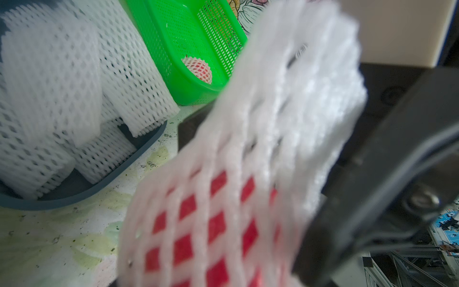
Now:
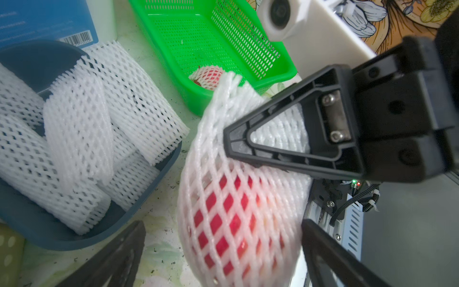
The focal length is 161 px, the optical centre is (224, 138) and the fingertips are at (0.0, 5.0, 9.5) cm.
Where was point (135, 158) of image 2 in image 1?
[110, 127]
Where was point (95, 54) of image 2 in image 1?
[83, 3]
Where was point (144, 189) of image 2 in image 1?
[116, 160]
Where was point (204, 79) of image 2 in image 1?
[192, 68]
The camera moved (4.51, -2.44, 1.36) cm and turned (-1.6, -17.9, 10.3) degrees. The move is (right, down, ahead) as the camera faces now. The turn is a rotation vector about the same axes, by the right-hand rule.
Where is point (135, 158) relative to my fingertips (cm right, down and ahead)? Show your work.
In image 1: (110, 127)
Lens distortion: small
With the camera's turn undone = (110, 127) rotated by (1.6, 17.9, -10.3) degrees = (173, 138)
Disparity in x = 173 - 135 = 38 px
Pixels from centre = 173 - 224 = -51 px
Depth = (focal length × move right - pixels from centre × move ahead) / disparity = (161 × 4.51 - (-51) × 1.36) / 38 = (726.11 - (-69.36)) / 38 = 795.47 / 38 = 20.9 cm
Right of the camera ≈ -11.5 cm
Down from the camera ≈ 2.4 cm
Offset = (right, down, depth) - fingertips = (-11.5, 2.4, 20.9) - (0.0, 5.0, 9.5) = (-11.5, -2.6, 11.4) cm
Between the fingers? no
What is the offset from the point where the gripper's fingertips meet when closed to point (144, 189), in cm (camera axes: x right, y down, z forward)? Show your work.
In image 1: (116, 160)
Lens distortion: small
With the camera's turn undone = (116, 160) rotated by (1.6, 17.9, -10.3) degrees = (182, 165)
Disparity in x = 182 - 144 = 38 px
Pixels from centre = 182 - 224 = -42 px
Depth = (focal length × move right - pixels from centre × move ahead) / disparity = (161 × 4.51 - (-42) × 1.36) / 38 = (726.11 - (-57.12)) / 38 = 783.23 / 38 = 20.6 cm
Right of the camera ≈ -10.3 cm
Down from the camera ≈ 6.0 cm
Offset = (right, down, depth) - fingertips = (-10.3, 6.0, 20.6) - (0.0, 5.0, 9.5) = (-10.3, 1.0, 11.1) cm
Between the fingers? no
